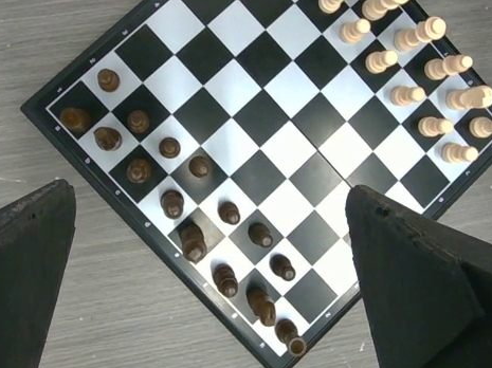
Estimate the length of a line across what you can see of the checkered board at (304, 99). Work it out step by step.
Real span ≈ 28.1 cm
Opposite edges: (148, 244), (412, 1)
Span in pixels = √((412 - 148)² + (244 - 1)²) = 359 px
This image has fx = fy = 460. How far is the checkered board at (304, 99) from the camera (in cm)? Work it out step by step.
Depth = focal length × real span / span in pixels = 460 × 28.1 / 359 = 36.0 cm
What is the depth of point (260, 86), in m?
0.346
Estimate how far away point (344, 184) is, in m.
0.353
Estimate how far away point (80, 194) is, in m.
0.346
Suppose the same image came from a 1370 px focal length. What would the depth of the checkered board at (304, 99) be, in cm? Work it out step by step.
Depth = focal length × real span / span in pixels = 1370 × 28.1 / 359 = 107.2 cm
